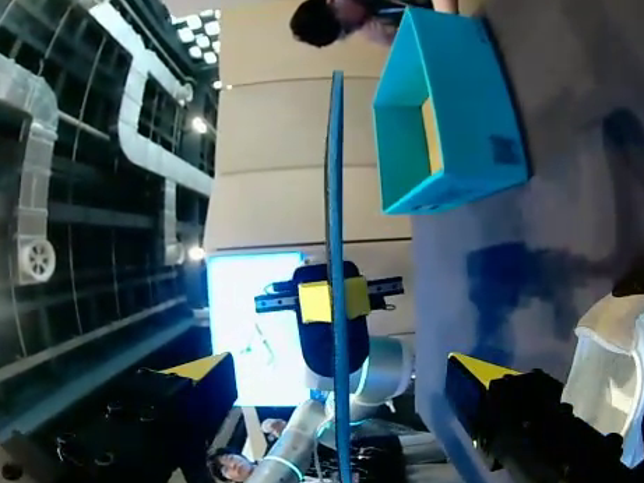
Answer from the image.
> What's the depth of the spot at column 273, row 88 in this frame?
7.3 ft
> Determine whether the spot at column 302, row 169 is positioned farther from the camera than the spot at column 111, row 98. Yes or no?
no
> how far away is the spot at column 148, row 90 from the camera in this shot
13.5 ft
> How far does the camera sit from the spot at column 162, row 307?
17.1 ft
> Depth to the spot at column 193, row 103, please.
16.9 ft
